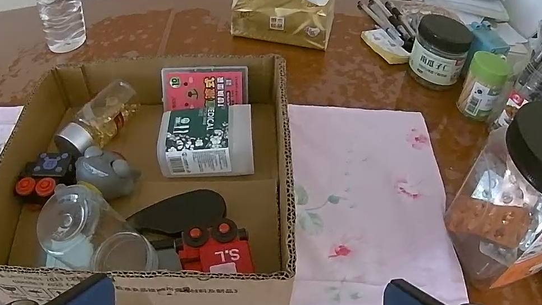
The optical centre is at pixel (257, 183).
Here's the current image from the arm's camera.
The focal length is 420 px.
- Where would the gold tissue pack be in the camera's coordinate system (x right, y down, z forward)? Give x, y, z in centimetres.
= 4.2, -21.6, 51.4
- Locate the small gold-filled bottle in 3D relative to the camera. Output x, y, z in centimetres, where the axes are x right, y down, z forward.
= -14.4, -6.2, 37.9
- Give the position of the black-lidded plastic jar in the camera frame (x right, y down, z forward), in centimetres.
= 19.6, 0.6, 24.6
